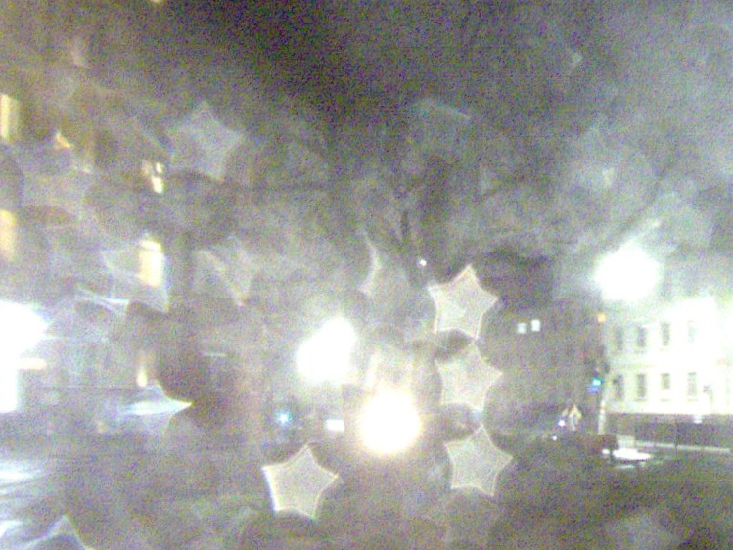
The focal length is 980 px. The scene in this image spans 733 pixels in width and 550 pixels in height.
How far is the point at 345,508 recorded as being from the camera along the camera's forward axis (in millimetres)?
11456

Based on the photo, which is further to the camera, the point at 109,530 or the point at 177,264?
the point at 177,264

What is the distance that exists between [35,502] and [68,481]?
4.40 metres

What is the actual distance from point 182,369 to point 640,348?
31.9 m

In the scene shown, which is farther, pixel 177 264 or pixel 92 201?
pixel 177 264

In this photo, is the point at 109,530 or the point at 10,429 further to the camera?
the point at 10,429

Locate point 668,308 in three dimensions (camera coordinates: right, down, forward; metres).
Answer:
(18.43, 1.93, 57.47)

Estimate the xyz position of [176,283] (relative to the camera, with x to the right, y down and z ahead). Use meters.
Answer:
(-7.26, 0.43, 40.13)

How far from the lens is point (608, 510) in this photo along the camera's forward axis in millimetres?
8528

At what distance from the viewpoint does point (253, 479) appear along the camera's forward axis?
1512cm

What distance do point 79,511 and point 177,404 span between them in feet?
85.4

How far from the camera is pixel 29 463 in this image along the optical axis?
24610 millimetres

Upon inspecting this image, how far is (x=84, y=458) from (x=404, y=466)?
47.9ft

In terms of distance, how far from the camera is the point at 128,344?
38.0 metres

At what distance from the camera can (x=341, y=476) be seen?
14.8 metres

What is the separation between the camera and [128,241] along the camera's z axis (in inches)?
1506

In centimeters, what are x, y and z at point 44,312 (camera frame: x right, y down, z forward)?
(-1030, 130, 3398)

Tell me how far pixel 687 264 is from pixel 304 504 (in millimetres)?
48682

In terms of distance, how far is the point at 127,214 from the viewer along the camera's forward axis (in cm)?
3835

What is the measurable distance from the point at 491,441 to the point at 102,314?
2244 centimetres

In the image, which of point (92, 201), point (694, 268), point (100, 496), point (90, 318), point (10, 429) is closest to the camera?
point (100, 496)

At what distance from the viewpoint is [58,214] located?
1405 inches

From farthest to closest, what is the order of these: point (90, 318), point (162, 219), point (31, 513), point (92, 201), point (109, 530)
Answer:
point (162, 219), point (92, 201), point (90, 318), point (31, 513), point (109, 530)
